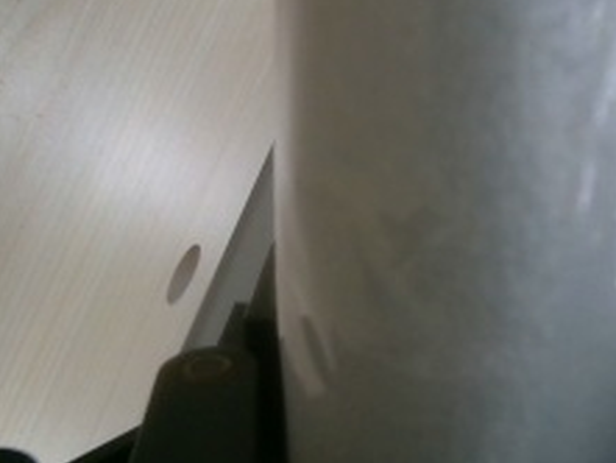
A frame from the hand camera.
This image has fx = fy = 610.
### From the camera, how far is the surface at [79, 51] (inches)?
8.4

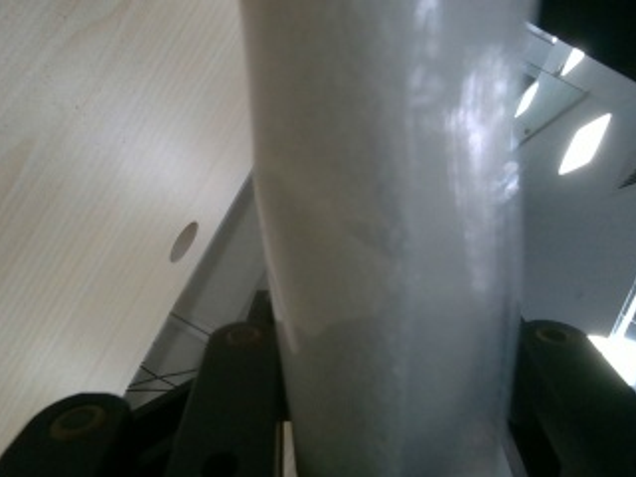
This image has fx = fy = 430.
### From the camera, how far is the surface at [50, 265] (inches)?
9.6

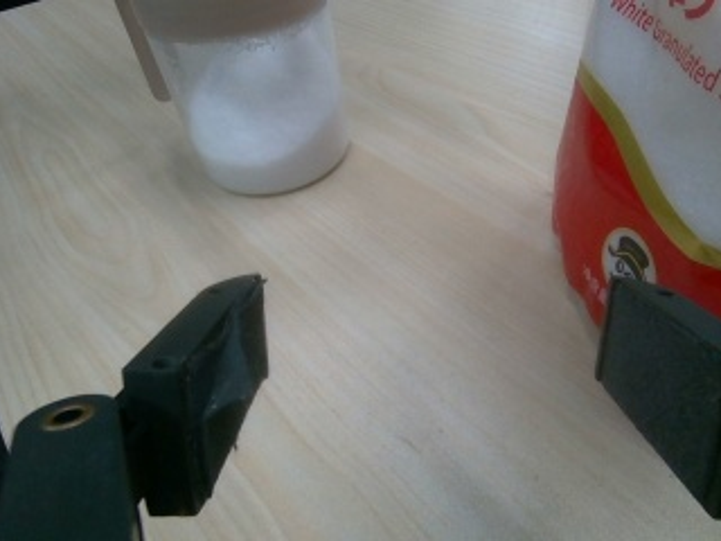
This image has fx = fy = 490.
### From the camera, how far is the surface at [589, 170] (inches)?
6.0

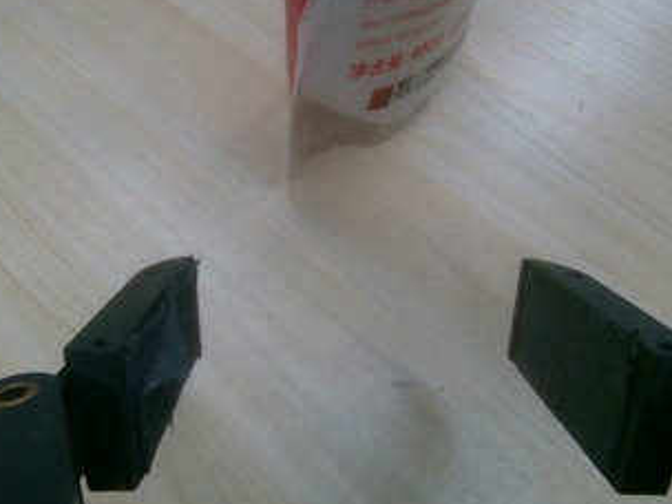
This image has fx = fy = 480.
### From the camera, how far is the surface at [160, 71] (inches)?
7.1

